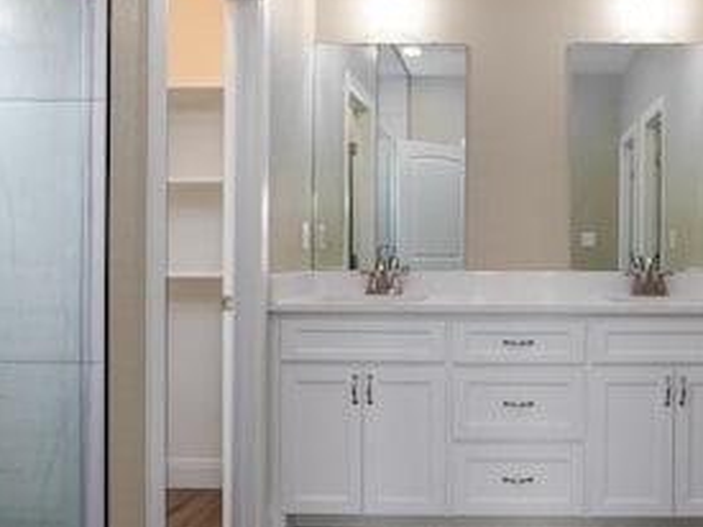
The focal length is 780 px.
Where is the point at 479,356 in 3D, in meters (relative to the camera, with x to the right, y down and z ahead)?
(0.50, 0.36, 2.99)

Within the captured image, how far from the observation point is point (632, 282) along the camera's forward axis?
3363mm

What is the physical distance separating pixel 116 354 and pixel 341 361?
1.22 metres

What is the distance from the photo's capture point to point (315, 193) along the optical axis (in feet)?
11.8

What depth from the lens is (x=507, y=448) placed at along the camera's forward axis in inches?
117

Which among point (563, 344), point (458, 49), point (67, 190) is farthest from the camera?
point (458, 49)

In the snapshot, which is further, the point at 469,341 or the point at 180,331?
the point at 180,331

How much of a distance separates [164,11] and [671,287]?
235 centimetres

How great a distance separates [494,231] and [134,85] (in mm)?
1936

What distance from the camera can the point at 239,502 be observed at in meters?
3.02

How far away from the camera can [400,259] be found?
11.8 ft

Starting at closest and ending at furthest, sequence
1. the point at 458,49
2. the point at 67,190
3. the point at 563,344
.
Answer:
the point at 67,190 < the point at 563,344 < the point at 458,49

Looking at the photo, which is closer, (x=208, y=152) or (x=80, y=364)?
(x=80, y=364)

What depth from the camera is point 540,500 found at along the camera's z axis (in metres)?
2.96

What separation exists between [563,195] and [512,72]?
0.62 m

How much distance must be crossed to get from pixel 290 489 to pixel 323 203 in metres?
1.23

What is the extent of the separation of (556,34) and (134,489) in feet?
8.43

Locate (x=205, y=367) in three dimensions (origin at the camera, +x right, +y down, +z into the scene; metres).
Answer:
(-0.65, 0.48, 3.91)

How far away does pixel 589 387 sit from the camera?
115 inches

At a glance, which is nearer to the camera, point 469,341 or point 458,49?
point 469,341

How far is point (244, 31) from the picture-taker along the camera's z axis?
2.95m

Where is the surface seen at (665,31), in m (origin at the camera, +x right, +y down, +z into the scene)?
(1.44, -1.07, 3.36)

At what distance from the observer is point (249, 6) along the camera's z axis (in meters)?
2.94
